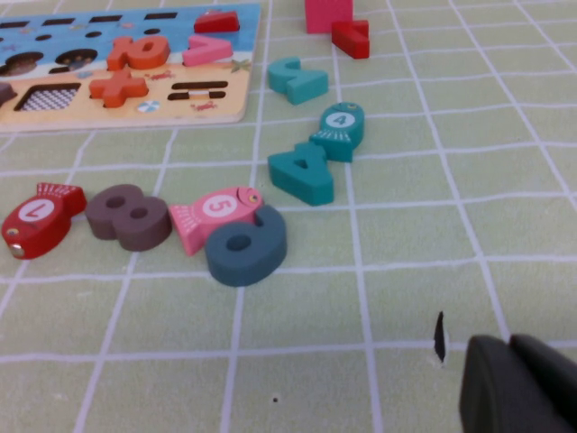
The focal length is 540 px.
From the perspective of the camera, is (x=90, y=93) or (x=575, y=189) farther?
(x=90, y=93)

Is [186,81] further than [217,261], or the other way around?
[186,81]

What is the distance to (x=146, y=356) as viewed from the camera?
0.199 meters

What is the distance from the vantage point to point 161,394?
0.186 meters

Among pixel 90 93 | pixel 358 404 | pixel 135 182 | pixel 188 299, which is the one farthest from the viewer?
pixel 90 93

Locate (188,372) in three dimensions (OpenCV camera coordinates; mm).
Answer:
(-33, 53, 193)

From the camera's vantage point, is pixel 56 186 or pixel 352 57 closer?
pixel 56 186

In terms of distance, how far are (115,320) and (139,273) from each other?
0.083ft

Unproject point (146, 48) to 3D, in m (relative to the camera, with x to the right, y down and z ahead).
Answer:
(-0.093, -0.121, 0.380)

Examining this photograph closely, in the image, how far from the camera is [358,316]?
0.206 m

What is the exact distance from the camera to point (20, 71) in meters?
0.374

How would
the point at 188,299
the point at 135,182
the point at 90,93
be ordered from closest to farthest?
1. the point at 188,299
2. the point at 135,182
3. the point at 90,93

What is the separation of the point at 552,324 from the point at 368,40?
0.769 feet

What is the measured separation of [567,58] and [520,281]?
0.213m

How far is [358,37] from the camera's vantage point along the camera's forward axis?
0.369 m

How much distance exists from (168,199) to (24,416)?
0.120 m

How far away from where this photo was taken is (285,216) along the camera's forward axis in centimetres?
25.5

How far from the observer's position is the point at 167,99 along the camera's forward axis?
0.339 meters

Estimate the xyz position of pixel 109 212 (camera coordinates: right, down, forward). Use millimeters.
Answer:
(-77, -5, 245)

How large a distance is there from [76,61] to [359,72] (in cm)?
19.5

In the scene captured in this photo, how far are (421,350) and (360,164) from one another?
11.6 cm

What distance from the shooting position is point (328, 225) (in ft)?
0.808

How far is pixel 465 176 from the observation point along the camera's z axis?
0.268 metres
